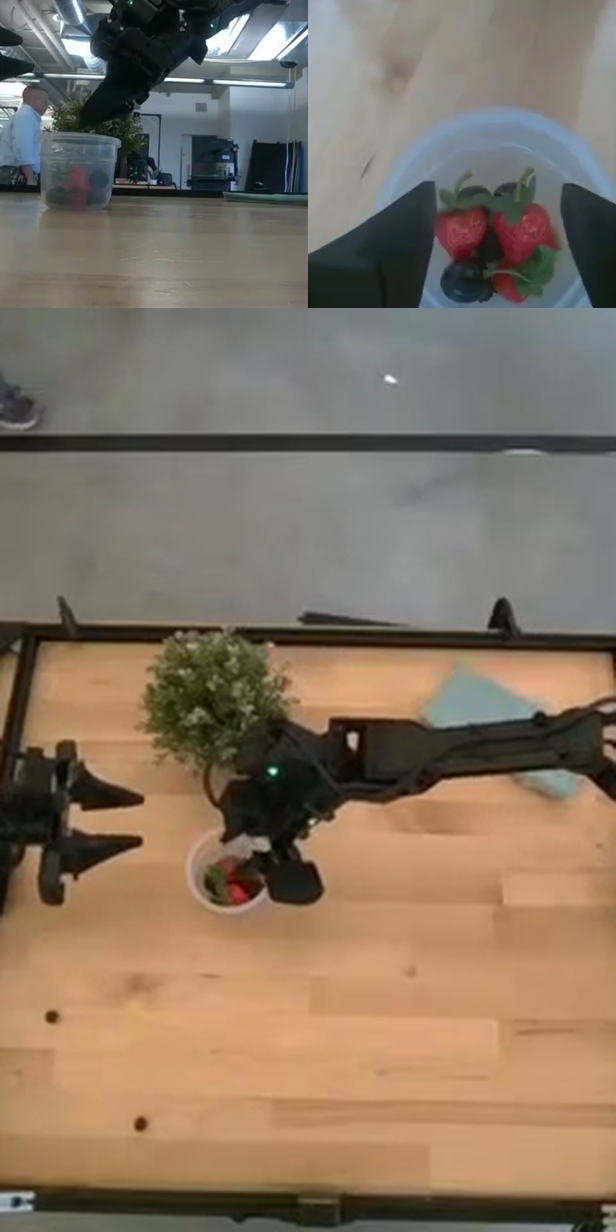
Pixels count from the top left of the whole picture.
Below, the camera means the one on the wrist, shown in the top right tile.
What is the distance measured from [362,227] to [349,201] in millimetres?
177

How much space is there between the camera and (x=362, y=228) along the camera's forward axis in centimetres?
7.3

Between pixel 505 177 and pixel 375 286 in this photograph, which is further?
pixel 505 177

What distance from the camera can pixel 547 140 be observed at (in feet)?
0.507

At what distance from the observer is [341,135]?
0.264m

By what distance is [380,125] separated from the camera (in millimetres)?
262

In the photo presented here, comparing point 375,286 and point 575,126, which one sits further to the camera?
point 575,126

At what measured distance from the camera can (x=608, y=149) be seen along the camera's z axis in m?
0.223

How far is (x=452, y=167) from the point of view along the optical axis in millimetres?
162

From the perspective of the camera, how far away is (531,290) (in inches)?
6.26

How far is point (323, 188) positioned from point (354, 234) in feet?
0.641

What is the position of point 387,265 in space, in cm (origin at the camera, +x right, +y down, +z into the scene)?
(-1.5, 2.3, 6.5)

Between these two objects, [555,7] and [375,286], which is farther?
[555,7]

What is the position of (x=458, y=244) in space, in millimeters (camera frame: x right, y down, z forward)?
(-2, 46, 162)

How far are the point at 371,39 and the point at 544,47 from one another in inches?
6.39

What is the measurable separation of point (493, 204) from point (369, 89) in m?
0.170

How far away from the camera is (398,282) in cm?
7.3
